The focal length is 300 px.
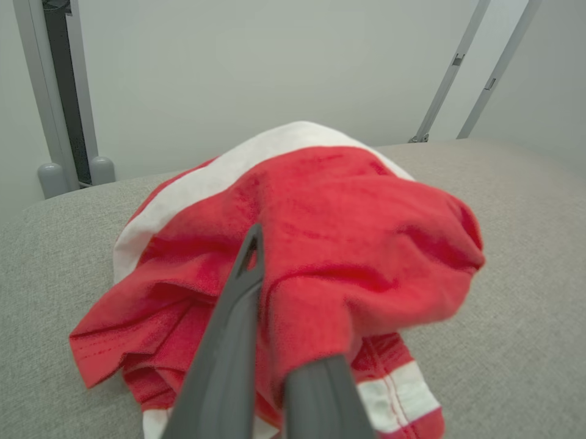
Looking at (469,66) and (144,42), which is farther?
(469,66)

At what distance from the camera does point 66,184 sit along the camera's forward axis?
1.574 ft

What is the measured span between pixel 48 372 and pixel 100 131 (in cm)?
43.6

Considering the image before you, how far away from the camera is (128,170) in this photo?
1.747ft

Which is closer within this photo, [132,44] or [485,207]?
[485,207]

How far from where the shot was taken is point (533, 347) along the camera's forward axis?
0.671 ft

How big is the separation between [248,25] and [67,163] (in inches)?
15.18

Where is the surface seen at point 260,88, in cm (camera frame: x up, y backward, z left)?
(26.2, -58.5, 6.4)

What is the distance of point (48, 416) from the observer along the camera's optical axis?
0.437ft

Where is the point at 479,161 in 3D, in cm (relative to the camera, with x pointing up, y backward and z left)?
(9.5, -50.3, -30.6)

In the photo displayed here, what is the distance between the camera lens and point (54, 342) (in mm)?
160

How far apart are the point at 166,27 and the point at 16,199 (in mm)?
370

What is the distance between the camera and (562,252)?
1.015 feet

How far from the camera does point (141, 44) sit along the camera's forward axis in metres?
0.42

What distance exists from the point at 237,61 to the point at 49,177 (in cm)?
37.9

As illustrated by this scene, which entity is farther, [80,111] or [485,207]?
[80,111]

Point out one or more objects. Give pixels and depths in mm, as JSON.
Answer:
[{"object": "grey seat", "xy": [555, 244], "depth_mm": 322}]

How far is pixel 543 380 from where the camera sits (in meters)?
0.19
